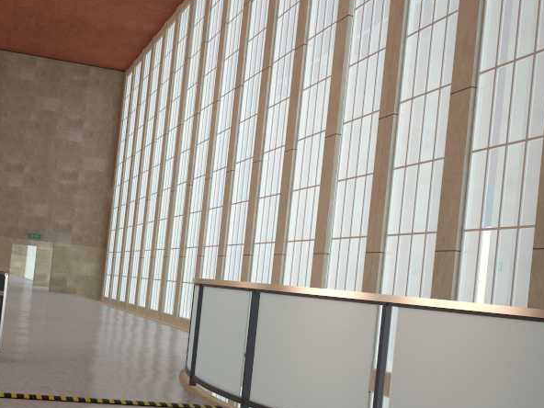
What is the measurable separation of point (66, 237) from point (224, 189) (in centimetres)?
2993

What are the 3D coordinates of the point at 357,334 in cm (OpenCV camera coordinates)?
(96, 149, 922)

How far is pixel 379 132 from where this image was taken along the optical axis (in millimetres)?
21545

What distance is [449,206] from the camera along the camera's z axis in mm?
17924

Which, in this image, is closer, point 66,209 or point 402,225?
point 402,225

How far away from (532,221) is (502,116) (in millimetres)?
2502

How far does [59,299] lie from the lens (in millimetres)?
46194

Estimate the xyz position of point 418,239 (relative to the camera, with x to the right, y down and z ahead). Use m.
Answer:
(3.40, 0.84, 19.21)

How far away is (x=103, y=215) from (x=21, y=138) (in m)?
8.28

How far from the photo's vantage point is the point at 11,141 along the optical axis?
59.5 m

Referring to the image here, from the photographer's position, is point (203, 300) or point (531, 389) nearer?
point (531, 389)

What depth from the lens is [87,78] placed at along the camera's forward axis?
61852 millimetres

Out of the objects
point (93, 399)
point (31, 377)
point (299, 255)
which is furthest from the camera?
point (299, 255)

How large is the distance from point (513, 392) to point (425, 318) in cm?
117

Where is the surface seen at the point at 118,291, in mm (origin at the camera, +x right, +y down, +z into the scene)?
(-10441, 5943, 54377)

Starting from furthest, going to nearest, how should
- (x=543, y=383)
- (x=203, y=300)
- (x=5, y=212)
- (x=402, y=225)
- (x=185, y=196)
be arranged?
1. (x=5, y=212)
2. (x=185, y=196)
3. (x=402, y=225)
4. (x=203, y=300)
5. (x=543, y=383)

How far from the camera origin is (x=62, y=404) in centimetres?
983

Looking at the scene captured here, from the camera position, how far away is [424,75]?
791 inches

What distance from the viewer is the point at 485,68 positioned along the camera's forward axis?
17713 mm

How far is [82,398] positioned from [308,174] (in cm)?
1644

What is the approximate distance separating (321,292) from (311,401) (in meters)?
1.30

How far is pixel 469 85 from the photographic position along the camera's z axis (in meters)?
17.9

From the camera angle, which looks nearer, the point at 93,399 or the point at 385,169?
the point at 93,399
